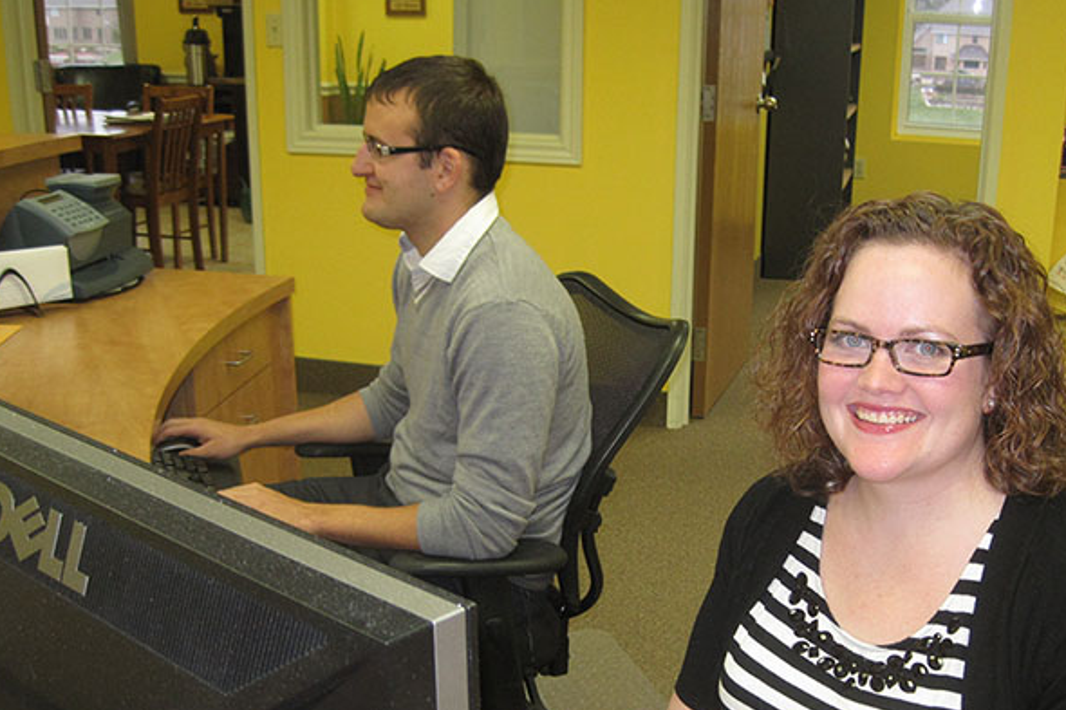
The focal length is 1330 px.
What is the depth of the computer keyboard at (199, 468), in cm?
227.7
